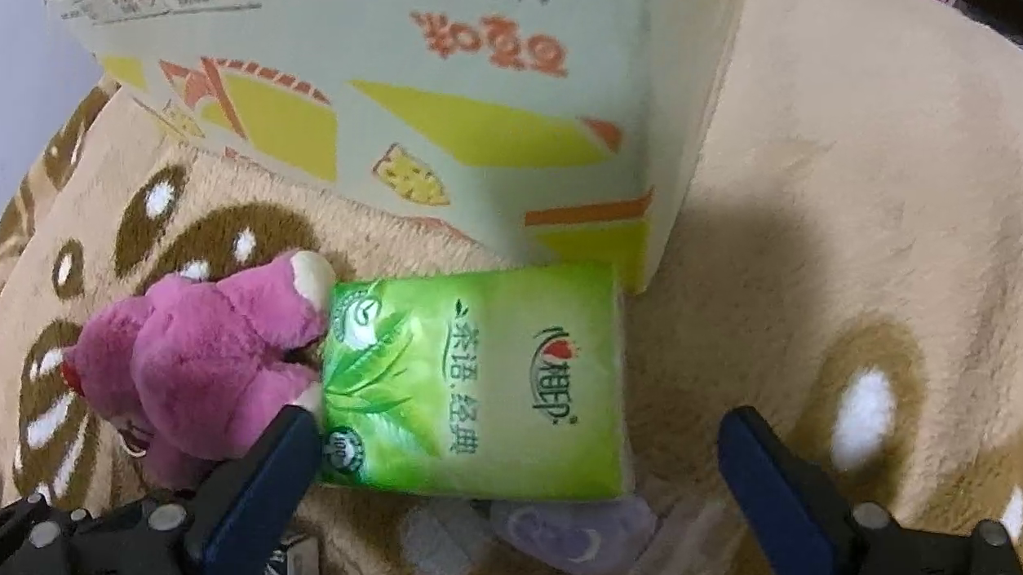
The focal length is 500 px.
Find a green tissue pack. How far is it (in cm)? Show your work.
Position in the image: (473, 389)
Edge pixels: (465, 272), (478, 498)
Apparent size = sqrt((478 - 465)^2 + (498 - 272)^2) = 226 px
True size: about 5.1 cm
Depth = focal length * true size / apparent size = 500 * 5.1 / 226 = 11.3 cm
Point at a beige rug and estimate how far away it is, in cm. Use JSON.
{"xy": [889, 218], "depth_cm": 13.3}
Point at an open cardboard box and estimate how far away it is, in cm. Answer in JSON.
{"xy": [440, 55], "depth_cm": 7.5}
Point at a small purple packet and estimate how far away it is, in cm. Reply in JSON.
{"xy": [579, 536], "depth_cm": 11.3}
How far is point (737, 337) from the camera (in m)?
0.130
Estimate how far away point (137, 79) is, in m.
0.149
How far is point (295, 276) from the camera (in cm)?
13.4
